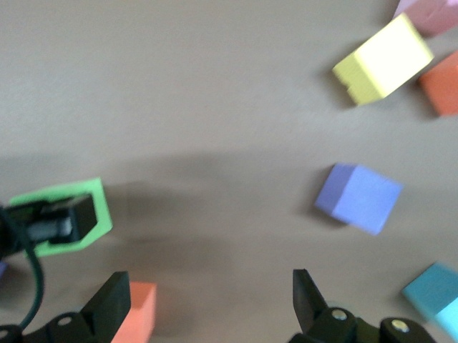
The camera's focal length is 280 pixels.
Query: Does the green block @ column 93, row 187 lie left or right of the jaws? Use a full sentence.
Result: The green block @ column 93, row 187 is positioned to the gripper's left.
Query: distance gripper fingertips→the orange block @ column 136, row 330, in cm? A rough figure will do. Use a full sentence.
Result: The gap from the gripper tips to the orange block @ column 136, row 330 is around 20 cm.
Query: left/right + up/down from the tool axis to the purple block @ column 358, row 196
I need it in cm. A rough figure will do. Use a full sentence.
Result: The horizontal and vertical correction to target the purple block @ column 358, row 196 is 15 cm to the right and 2 cm up.
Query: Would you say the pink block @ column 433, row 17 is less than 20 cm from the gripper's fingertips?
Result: No
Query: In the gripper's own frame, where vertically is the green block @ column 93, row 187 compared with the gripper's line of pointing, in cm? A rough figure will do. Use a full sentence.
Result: The gripper's vertical error to the green block @ column 93, row 187, expressed in its own frame, is 2 cm up.
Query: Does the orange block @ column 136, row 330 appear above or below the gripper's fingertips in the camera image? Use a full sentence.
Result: The orange block @ column 136, row 330 appears below the gripper's fingertips in the camera image.
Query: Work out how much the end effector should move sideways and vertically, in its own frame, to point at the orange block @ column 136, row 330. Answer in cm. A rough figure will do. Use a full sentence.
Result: The gripper should go 9 cm to the left and 13 cm down.
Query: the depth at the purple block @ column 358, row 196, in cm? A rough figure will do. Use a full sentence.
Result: Looking through the camera, the purple block @ column 358, row 196 is about 30 cm away.
